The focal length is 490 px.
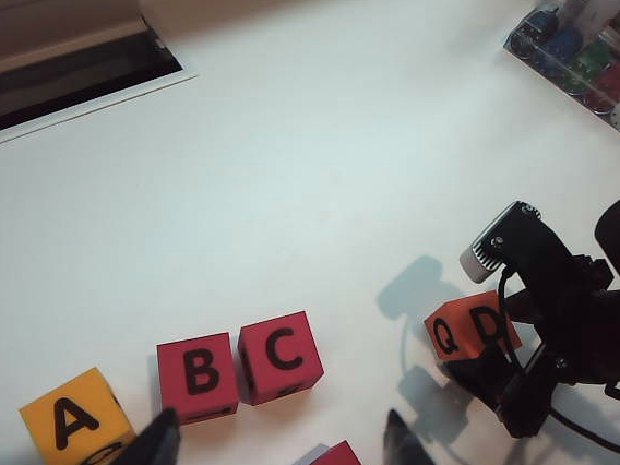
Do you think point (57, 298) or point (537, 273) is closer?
point (537, 273)

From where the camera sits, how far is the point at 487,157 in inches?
22.21

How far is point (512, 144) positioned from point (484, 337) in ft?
0.919

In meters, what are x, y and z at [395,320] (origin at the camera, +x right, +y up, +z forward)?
(0.078, -0.080, 0.450)

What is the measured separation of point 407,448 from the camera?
0.085 m

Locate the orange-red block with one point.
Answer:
(467, 332)

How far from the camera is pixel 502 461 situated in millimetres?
406

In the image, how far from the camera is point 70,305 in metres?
0.410

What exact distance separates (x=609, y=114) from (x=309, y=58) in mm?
388

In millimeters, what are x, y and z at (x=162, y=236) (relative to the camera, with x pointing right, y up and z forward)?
(-133, -3, 451)

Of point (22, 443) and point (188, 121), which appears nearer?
point (22, 443)

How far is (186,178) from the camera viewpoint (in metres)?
0.484

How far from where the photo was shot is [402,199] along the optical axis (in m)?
0.515

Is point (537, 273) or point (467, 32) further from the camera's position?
point (467, 32)

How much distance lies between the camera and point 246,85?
0.552 metres

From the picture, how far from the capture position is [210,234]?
46.0 cm

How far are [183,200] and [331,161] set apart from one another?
0.157m

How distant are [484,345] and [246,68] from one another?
0.388 metres
